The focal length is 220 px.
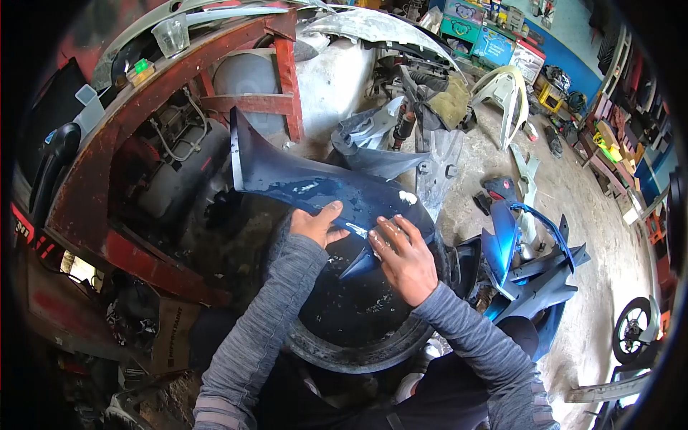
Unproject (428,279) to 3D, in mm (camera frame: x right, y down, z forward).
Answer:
(123, 88, 312)

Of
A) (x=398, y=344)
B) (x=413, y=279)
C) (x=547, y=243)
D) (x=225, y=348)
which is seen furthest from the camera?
(x=547, y=243)

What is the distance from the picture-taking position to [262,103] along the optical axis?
30.09 inches

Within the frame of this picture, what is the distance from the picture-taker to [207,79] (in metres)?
0.728

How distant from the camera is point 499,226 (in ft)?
2.164

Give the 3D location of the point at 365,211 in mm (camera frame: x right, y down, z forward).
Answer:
(29, -17, 373)

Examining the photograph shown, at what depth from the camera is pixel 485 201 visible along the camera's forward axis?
892mm

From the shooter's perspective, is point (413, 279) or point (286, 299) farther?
point (413, 279)

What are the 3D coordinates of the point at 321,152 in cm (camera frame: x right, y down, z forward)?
(-12.3, -31.9, 98.0)

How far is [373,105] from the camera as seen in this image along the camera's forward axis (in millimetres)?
1215

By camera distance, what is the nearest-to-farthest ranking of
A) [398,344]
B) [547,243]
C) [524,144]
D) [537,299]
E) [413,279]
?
1. [413,279]
2. [398,344]
3. [537,299]
4. [547,243]
5. [524,144]

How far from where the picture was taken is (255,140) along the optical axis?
0.396 m

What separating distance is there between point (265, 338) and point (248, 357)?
3.8cm

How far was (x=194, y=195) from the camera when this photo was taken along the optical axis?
2.282ft

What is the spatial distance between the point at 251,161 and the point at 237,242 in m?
0.515

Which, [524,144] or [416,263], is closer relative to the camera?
[416,263]

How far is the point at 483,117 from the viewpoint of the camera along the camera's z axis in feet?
4.043

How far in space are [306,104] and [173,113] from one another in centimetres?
54.9

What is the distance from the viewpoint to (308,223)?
1.037 feet

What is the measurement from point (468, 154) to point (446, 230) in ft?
1.730

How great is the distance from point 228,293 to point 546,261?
1322 mm

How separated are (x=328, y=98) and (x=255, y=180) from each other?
627 millimetres

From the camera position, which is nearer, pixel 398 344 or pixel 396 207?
pixel 396 207
